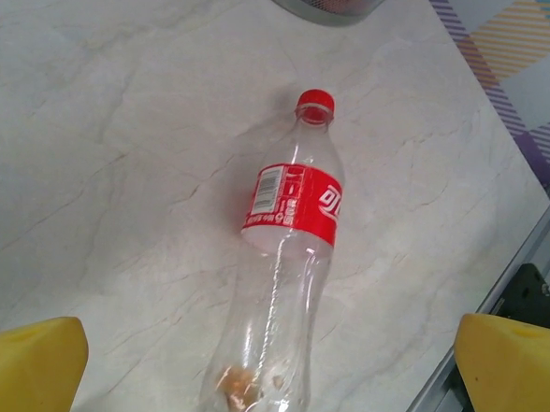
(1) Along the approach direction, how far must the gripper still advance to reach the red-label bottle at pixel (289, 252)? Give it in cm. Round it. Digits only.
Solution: 12
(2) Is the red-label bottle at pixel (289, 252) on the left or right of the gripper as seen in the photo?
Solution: right
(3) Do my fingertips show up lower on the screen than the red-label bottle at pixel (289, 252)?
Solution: yes
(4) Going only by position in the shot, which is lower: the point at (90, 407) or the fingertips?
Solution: the point at (90, 407)
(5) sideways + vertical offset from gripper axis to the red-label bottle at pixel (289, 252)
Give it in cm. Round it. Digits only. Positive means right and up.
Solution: 1, -5
